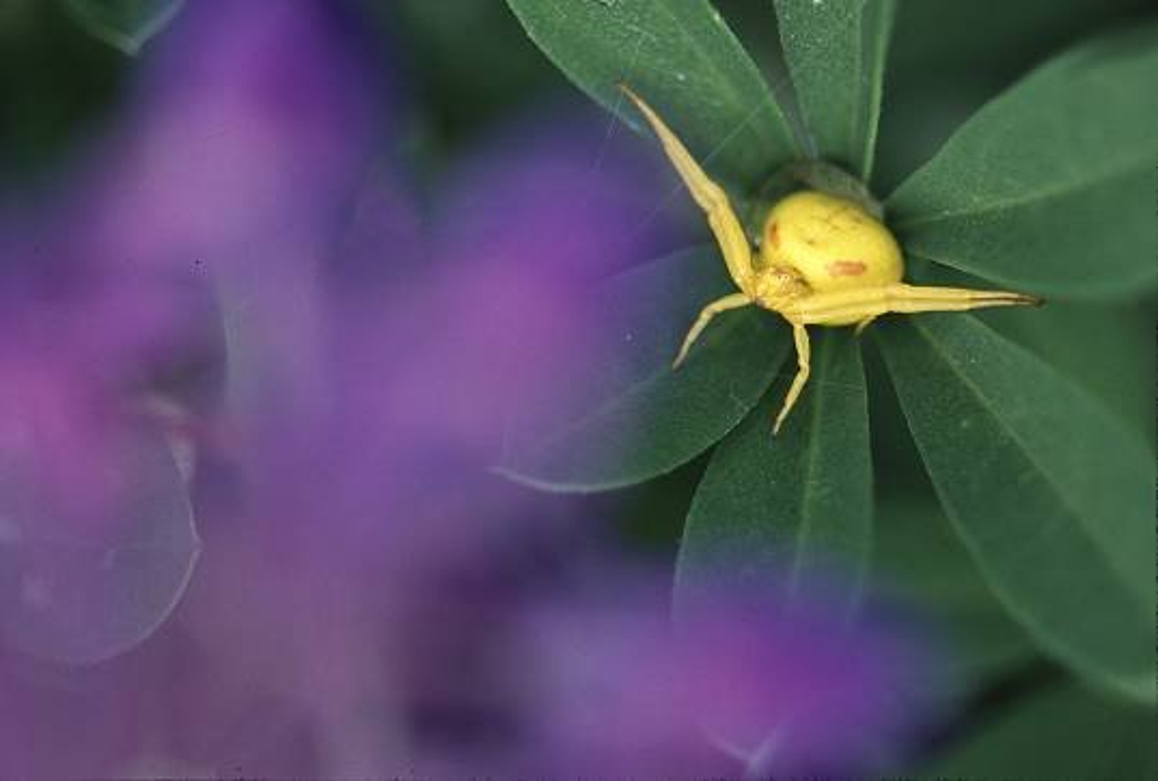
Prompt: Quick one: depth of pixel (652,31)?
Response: 12.3 centimetres.

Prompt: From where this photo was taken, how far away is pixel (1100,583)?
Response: 11.6 centimetres.

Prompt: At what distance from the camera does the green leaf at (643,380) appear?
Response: 12.4 centimetres.

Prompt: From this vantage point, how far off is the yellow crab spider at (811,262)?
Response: 11.7 centimetres.

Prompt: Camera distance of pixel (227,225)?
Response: 13.5 centimetres.

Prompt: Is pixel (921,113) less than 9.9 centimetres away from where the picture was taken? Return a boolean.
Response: False

